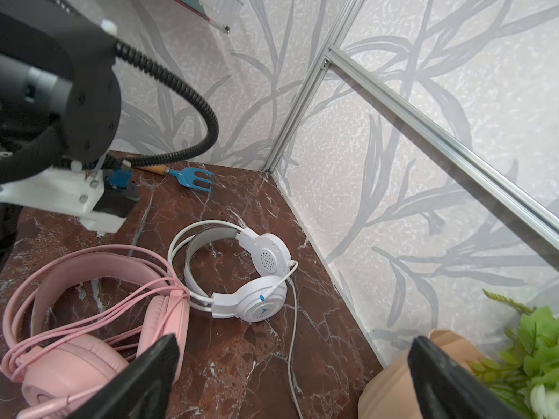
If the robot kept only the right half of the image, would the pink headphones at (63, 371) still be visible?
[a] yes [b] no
[b] no
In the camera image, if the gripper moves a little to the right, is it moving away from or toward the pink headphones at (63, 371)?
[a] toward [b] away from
[b] away from
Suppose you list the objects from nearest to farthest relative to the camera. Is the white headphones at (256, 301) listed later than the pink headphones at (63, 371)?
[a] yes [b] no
[a] yes
